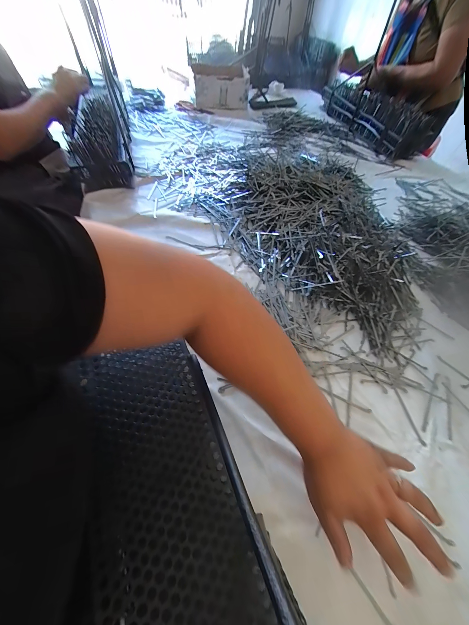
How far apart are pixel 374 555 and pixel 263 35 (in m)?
1.794

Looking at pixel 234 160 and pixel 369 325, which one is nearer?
pixel 369 325

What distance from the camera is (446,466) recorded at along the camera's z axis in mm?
320

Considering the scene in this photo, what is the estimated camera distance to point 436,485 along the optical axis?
1.018 ft

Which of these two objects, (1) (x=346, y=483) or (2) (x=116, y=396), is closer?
(1) (x=346, y=483)

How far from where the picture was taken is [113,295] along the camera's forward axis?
0.549ft

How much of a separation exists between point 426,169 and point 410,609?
1.160m

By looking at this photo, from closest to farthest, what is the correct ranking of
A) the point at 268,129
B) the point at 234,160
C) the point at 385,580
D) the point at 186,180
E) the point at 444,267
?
1. the point at 385,580
2. the point at 444,267
3. the point at 186,180
4. the point at 234,160
5. the point at 268,129

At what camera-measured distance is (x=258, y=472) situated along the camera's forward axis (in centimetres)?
31.4

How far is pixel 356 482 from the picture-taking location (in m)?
0.237

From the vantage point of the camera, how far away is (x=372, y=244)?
47.1cm

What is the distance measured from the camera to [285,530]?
28.0 cm

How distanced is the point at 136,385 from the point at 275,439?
0.216m

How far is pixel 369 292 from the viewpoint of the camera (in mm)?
478

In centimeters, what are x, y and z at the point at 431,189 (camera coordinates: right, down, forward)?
(67.6, -42.4, 75.2)

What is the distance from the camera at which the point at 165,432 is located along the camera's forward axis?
0.834 ft

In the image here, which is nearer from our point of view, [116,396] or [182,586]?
[182,586]

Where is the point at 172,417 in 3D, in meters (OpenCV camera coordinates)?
(-0.074, 0.125, 0.261)

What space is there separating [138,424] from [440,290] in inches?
26.20

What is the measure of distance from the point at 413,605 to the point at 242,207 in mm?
759

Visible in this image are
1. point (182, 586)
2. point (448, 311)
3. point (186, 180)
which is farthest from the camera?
point (186, 180)

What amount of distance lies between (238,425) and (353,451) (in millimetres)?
158

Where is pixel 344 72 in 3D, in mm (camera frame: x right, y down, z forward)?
(517, -1126, 1025)
